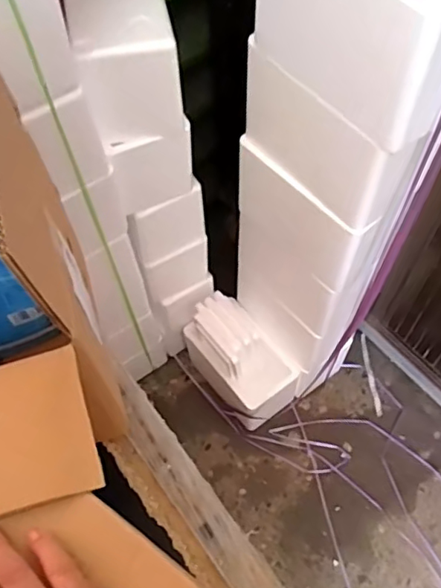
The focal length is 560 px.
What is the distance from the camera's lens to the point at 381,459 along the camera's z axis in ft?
4.59

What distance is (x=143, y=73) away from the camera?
84.0 centimetres

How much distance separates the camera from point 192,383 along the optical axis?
1524 mm

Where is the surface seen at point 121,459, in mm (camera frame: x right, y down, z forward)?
(-113, 190, 624)

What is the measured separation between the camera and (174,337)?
149.2cm

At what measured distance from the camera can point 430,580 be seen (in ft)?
4.08

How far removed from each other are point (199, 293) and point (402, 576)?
83.4cm

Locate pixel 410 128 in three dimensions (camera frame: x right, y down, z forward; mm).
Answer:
(240, -205, 729)

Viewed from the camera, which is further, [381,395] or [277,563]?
[381,395]

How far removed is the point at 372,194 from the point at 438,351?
49.3cm

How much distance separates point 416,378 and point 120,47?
3.106 ft

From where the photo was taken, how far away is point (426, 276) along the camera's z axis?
1.08 metres

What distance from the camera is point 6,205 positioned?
376 millimetres

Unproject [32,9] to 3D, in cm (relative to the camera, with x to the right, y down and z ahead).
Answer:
(-20.3, -30.5, 66.1)

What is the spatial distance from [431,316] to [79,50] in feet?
2.60

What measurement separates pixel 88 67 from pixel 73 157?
0.388 feet

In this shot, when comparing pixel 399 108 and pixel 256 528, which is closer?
pixel 399 108

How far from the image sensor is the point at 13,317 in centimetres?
62.8

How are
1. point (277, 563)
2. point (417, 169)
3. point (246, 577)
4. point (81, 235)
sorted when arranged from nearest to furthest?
point (246, 577)
point (417, 169)
point (81, 235)
point (277, 563)

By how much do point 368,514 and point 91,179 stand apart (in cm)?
101.7

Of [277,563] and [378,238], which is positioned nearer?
[378,238]

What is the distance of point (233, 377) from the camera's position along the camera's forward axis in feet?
4.30

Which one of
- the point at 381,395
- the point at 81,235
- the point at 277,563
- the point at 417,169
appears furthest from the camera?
the point at 381,395
